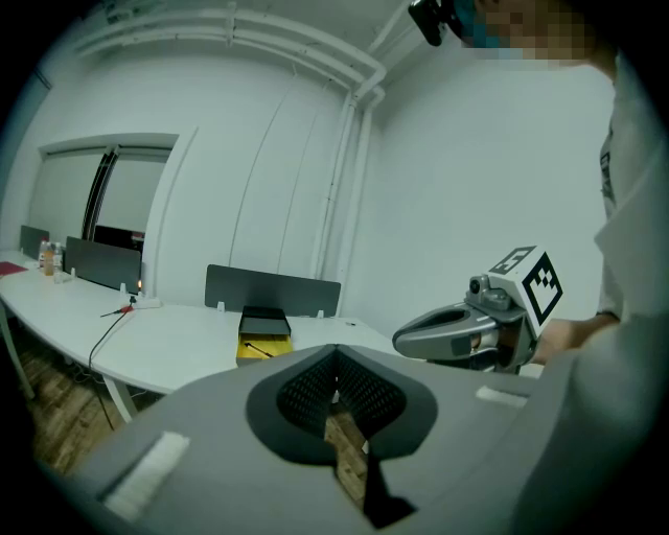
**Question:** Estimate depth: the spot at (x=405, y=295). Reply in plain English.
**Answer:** Approximately 87.8 cm.

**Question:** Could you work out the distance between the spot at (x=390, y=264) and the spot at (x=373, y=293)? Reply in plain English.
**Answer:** They're about 23.8 cm apart.

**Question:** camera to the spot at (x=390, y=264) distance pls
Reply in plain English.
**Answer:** Its depth is about 101.2 cm.

